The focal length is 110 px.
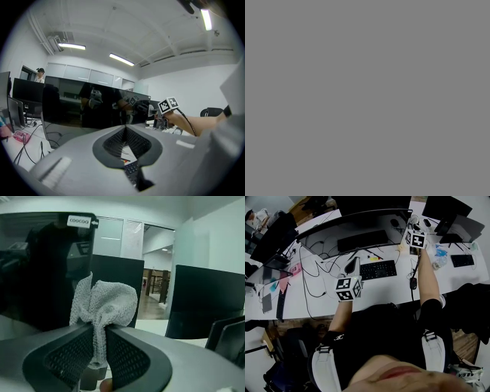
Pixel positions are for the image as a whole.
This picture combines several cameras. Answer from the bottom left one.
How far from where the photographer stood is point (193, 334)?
0.567 m

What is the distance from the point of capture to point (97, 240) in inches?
91.94

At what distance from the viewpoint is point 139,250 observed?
8.414 feet

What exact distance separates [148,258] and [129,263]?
2686mm

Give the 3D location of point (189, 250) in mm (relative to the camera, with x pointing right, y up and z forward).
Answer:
(1450, 843, 2192)

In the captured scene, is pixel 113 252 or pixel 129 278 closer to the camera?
pixel 129 278

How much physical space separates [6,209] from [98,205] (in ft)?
9.010

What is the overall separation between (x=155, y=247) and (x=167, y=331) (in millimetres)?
2531

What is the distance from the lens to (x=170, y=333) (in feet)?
1.846

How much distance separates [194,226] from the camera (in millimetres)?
1921

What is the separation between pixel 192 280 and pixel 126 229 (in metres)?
2.363

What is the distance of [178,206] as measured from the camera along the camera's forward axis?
2476mm

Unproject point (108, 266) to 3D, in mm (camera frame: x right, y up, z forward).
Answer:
(-58, 114, 463)

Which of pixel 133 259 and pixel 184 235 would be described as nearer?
pixel 133 259

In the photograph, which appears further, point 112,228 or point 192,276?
point 112,228

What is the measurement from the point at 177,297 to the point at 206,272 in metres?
0.202

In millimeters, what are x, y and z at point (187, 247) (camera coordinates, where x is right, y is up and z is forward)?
(1443, 932, 2244)

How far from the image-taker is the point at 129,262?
47.7 cm

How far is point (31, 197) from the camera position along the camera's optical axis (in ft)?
5.510

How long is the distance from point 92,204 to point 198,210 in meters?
2.627

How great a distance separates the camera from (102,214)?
7.214 ft
